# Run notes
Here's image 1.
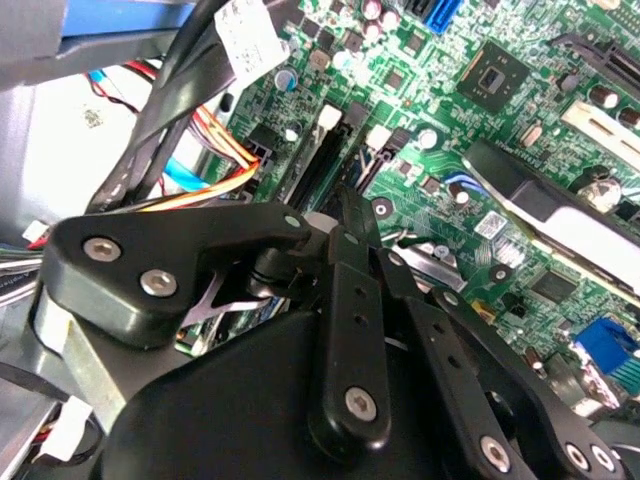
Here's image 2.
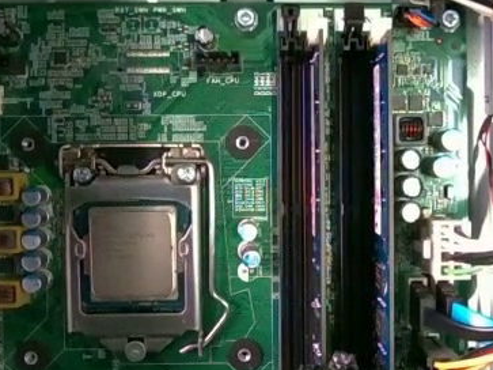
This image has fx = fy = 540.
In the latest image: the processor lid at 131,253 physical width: 30 millimetres
